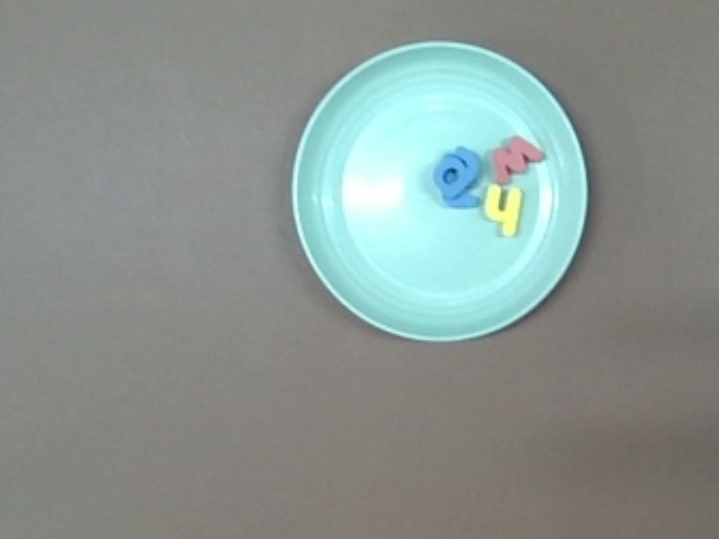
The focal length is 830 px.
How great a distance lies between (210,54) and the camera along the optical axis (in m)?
0.613

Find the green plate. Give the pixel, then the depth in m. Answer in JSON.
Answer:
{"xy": [396, 257], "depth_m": 0.593}

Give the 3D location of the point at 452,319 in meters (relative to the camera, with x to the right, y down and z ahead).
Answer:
(0.066, 0.035, 0.580)

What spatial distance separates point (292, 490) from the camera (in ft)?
2.023

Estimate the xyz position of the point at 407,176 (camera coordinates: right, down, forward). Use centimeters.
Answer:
(3.5, -6.4, 59.2)

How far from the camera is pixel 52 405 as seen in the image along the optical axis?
0.638 metres

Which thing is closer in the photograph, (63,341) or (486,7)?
(486,7)

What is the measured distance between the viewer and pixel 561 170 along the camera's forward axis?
56.7cm

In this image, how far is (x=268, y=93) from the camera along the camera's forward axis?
0.609m

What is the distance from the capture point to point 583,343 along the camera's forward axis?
0.584 m

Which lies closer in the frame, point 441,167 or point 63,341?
point 441,167

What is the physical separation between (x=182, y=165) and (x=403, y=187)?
6.18 inches

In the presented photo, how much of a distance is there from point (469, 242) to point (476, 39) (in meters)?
0.139

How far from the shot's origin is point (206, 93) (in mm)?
615

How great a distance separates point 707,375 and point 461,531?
216 millimetres

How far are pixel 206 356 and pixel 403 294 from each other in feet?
0.501

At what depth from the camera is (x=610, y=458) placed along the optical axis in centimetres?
58.4
